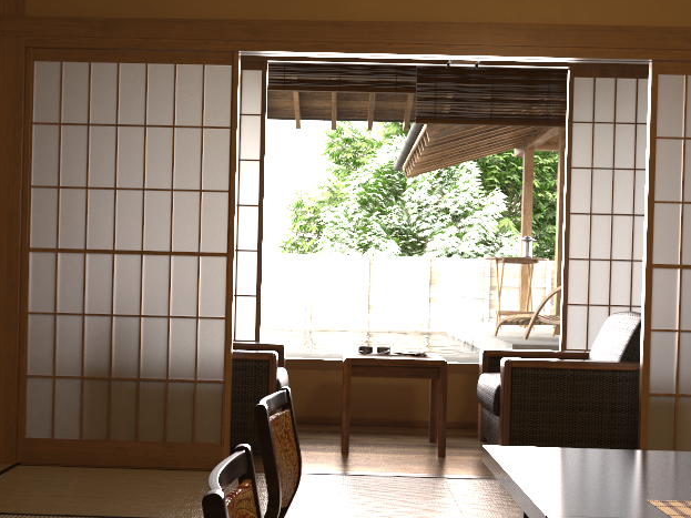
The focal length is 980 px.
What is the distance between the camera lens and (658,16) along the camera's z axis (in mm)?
4576

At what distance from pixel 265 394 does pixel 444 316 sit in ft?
25.0

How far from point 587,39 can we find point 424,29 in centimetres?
74

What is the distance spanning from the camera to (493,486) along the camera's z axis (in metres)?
4.34

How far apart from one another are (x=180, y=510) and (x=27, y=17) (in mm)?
2396

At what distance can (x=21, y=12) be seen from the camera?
4.55 meters

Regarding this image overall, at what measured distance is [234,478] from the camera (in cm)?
181

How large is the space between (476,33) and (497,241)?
13.7 meters

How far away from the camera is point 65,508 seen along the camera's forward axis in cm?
364

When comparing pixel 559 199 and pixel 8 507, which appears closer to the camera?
pixel 8 507

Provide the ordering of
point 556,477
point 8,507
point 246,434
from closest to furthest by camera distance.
point 556,477
point 8,507
point 246,434

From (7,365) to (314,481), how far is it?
1.53 meters

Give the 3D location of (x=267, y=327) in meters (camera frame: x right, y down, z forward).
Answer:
(-0.92, 0.82, 11.62)

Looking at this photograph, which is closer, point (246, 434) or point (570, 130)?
point (246, 434)

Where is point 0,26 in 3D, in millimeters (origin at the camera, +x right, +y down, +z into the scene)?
(-1592, -1074, 4541)

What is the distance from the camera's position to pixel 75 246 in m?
8.15

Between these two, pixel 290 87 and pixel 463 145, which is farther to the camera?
pixel 463 145

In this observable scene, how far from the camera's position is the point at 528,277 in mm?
10354

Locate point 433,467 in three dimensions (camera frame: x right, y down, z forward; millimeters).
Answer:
(425, 1013, 4750)

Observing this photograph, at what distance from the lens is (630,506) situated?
92.7 inches

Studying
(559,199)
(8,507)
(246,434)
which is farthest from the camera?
(559,199)

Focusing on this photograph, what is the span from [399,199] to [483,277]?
593cm

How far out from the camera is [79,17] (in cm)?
456
